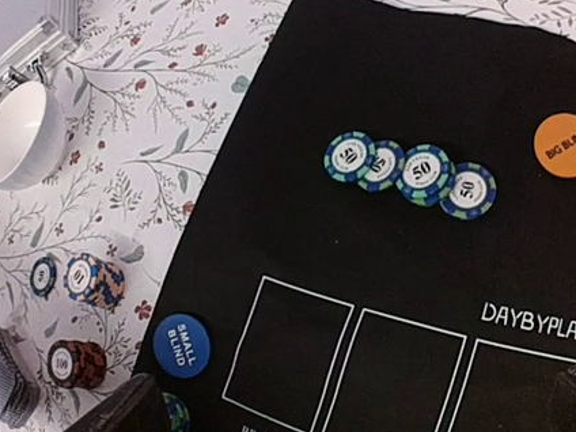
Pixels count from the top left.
Prompt: Tell me whether the smooth white bowl @ (29, 165) sits left of the fingers. Yes or no?
Response: Yes

Prompt: how far forward must the claw go to be level with the blue button @ (182, 345)
Response: 16.2 cm

Prompt: Check whether the orange button @ (565, 137) sits less than 18 cm away from the jaw tips. Yes or no?
Response: No

Prompt: Would a move to the left bring the gripper in line with the blue button @ (182, 345)? Yes or no?
Response: Yes

Prompt: depth from camera for the smooth white bowl @ (29, 165)
Response: 36.8 cm

